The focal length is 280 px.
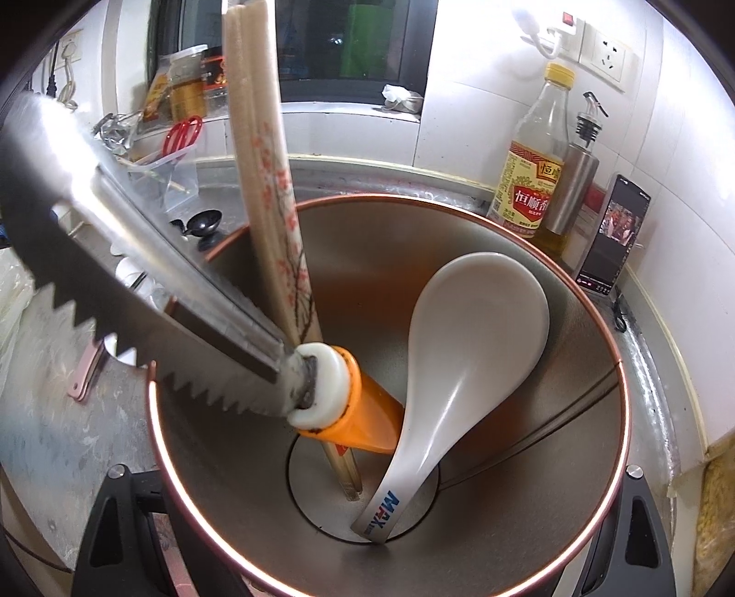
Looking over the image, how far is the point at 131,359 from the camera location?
0.540 ft

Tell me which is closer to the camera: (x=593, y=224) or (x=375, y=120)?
(x=593, y=224)

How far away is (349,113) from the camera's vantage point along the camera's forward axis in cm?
30.8

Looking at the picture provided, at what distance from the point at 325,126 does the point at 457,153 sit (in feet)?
0.617

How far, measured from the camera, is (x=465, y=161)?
0.333 metres

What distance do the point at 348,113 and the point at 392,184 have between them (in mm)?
125

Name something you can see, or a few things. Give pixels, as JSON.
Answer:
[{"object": "serrated knife", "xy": [137, 285]}, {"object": "white spoon", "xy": [464, 348]}, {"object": "metal cup", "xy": [528, 376]}]

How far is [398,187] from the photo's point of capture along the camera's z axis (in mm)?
371

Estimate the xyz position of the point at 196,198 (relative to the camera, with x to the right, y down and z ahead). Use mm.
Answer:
(-288, -203, 363)

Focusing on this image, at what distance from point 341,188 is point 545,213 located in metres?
0.286

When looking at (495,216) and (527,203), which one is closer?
(527,203)

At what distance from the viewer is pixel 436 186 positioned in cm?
36.0

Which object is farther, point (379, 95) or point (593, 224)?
point (379, 95)

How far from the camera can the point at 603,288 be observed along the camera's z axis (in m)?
0.292

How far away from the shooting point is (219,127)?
0.325 metres

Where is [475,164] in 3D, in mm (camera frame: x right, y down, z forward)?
(143, -221, 332)

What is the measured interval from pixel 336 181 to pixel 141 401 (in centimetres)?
36.6

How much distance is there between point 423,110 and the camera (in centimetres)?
29.0
